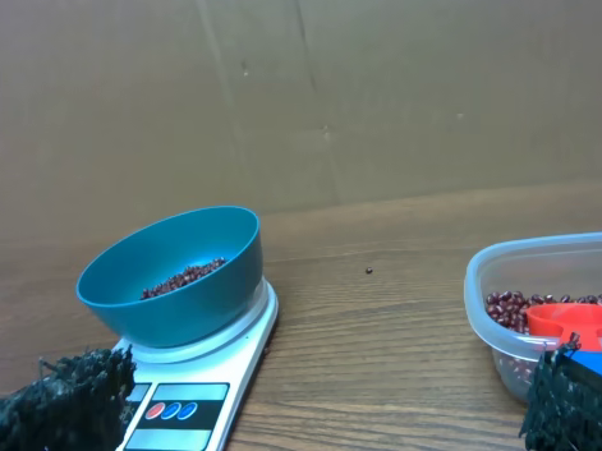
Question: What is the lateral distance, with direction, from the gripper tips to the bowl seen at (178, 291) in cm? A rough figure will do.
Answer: 12 to the left

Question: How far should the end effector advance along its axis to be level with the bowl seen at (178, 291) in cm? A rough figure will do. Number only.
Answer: 19

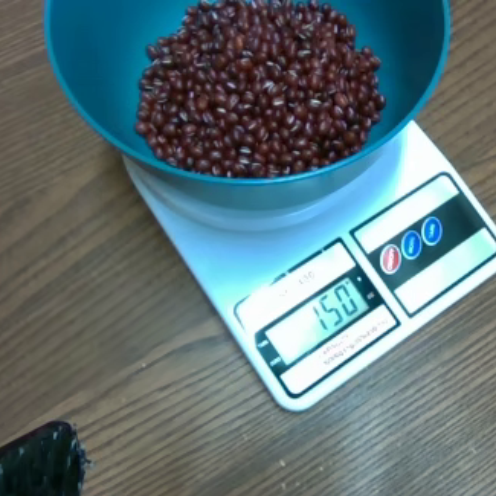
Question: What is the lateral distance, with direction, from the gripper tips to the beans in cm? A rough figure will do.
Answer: 3 to the left

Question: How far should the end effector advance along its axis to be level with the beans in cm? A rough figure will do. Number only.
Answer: 18

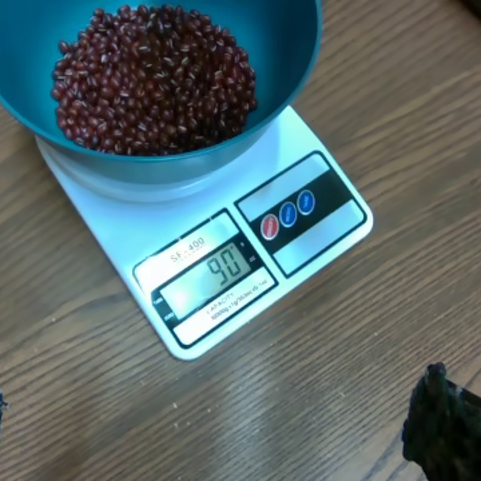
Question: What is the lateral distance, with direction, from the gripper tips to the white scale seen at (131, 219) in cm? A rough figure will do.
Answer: 5 to the left

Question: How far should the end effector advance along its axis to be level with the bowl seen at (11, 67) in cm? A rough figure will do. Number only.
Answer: 16

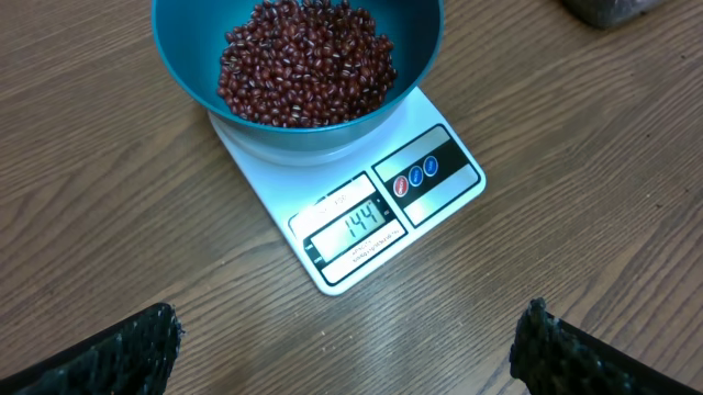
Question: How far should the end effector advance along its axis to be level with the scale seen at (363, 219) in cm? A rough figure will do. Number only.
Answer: 15

